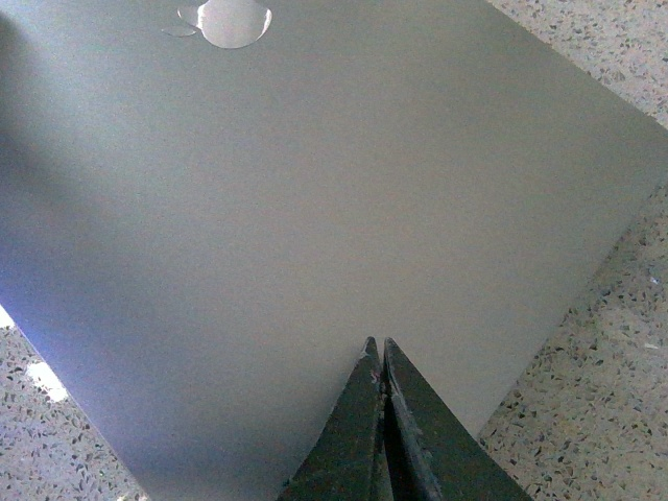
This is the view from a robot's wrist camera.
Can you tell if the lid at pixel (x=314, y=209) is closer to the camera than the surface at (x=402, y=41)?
Yes.
